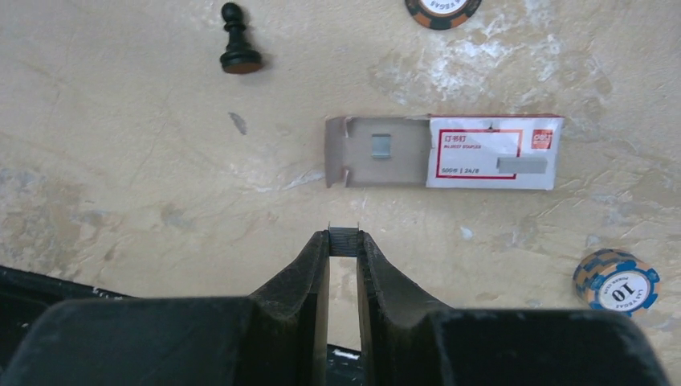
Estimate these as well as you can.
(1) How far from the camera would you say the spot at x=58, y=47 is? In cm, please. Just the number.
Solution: 19.2
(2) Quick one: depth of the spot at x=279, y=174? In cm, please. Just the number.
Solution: 20.8
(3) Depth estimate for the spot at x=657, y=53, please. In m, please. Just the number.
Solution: 0.173
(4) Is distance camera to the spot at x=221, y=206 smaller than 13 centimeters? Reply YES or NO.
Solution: NO
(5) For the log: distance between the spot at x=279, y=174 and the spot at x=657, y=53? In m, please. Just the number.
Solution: 0.207
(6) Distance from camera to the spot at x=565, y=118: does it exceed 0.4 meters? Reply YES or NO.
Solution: NO
